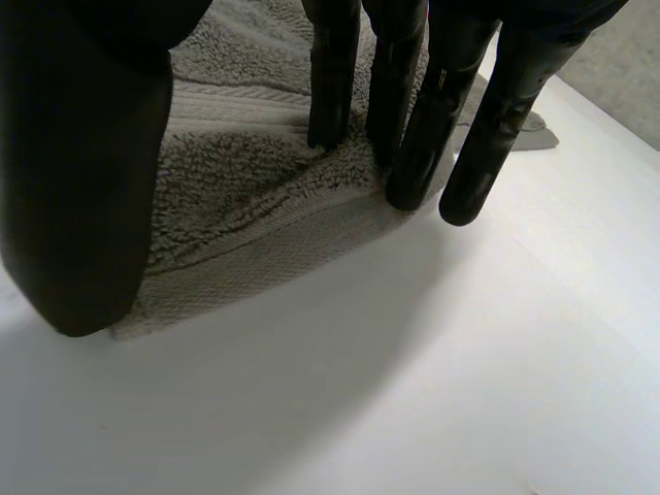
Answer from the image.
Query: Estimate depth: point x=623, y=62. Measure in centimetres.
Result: ~56.3 centimetres.
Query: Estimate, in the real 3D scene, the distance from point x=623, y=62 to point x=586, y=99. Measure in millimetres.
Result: ~60 millimetres.
